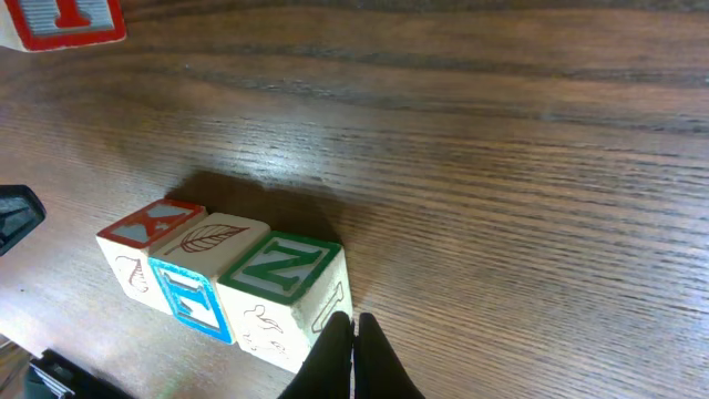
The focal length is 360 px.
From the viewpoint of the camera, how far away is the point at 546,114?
0.07m

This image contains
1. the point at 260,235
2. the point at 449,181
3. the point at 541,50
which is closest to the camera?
the point at 541,50

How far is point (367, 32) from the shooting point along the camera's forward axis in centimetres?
8.3

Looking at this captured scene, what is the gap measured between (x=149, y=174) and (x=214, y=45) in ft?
0.24

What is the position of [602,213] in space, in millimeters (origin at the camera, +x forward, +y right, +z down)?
(77, 54, 3)

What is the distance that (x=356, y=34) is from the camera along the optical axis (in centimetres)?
8.4

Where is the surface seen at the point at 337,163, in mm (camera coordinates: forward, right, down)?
(104, -4, -10)

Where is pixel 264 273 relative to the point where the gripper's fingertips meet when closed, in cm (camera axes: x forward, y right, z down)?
(1.0, -2.5, -1.3)

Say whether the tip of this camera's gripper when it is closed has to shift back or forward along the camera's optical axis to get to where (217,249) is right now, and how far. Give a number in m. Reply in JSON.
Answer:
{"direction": "forward", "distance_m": 0.020}

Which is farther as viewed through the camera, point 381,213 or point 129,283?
point 129,283

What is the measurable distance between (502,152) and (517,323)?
51 mm

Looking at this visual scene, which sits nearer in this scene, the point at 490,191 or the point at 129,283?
the point at 490,191

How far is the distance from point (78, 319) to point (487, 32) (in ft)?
1.26

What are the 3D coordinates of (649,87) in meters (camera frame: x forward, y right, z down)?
(0.064, 0.054, -0.020)

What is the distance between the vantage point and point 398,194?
99mm

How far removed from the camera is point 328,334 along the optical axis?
0.257 feet

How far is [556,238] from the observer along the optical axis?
8.4cm

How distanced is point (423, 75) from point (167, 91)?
0.297 feet

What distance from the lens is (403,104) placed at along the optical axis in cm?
8.7

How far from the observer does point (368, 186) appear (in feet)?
0.34

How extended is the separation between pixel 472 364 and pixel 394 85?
3.56 inches

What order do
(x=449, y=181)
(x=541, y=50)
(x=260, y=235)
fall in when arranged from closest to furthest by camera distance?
1. (x=541, y=50)
2. (x=449, y=181)
3. (x=260, y=235)

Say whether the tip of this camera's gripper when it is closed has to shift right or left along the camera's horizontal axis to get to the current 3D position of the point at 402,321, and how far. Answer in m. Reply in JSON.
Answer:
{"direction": "right", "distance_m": 0.018}

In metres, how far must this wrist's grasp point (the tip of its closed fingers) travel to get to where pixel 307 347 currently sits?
0.01

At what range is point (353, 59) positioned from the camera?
0.09m

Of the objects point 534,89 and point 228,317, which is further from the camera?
point 228,317

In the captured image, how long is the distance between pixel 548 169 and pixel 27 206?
18.9 cm
